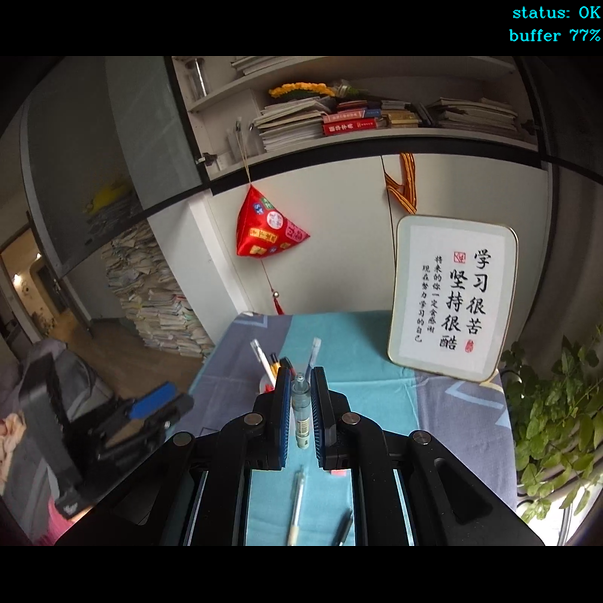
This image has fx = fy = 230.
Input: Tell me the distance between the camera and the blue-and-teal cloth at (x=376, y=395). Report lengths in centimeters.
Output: 33.1 centimetres
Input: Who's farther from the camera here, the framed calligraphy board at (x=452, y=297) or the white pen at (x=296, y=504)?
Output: the framed calligraphy board
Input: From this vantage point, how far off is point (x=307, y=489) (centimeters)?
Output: 24.2 centimetres
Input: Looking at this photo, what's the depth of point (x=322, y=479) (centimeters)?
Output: 25.0 centimetres
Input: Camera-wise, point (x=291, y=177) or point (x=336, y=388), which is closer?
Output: point (x=336, y=388)
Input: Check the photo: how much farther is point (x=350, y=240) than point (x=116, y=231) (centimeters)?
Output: 23.7 centimetres
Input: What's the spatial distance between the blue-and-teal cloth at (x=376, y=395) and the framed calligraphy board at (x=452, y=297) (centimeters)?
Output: 18.7 centimetres
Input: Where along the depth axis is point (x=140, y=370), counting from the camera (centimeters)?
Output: 136.2 centimetres
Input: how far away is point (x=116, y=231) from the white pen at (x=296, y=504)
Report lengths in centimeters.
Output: 59.8 centimetres
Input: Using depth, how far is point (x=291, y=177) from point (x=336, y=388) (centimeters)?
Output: 50.9 centimetres
